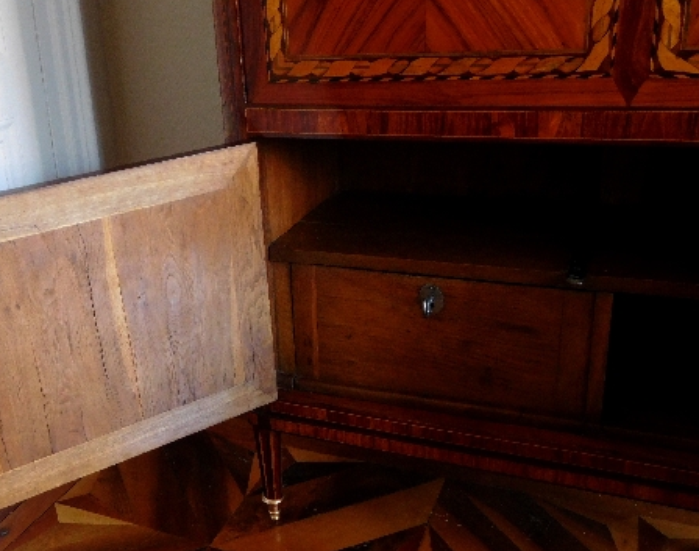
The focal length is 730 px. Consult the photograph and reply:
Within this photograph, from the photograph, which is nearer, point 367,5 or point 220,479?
point 367,5

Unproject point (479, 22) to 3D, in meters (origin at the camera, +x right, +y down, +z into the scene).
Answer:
(0.13, -0.25, 0.71)

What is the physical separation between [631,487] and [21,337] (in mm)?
660

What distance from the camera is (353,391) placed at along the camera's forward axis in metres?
0.93

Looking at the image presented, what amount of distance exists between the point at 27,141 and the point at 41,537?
586 millimetres

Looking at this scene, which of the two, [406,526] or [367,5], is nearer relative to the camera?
[367,5]

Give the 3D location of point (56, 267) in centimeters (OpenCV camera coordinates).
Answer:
(-29, -1, 73)

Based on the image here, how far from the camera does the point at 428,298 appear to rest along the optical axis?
0.85 meters

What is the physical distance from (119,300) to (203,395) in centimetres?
17

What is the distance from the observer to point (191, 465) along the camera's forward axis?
3.86ft

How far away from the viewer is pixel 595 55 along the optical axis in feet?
2.25

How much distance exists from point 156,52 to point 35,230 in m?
0.60

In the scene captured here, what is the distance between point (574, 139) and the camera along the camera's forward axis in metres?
0.71

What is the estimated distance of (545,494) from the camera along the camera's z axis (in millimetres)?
1108

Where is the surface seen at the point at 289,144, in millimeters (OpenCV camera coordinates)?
(-77, -169, 933)

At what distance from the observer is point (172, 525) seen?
41.3 inches

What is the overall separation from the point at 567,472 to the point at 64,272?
0.58 m

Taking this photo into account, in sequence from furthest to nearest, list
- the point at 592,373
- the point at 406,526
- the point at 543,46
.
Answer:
the point at 406,526 > the point at 592,373 > the point at 543,46

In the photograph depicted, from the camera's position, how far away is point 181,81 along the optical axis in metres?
1.20

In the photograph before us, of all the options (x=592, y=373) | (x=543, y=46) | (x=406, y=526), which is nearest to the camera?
(x=543, y=46)

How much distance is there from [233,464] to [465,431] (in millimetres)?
468

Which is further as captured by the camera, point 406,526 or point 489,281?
point 406,526

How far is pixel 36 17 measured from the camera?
1.10m
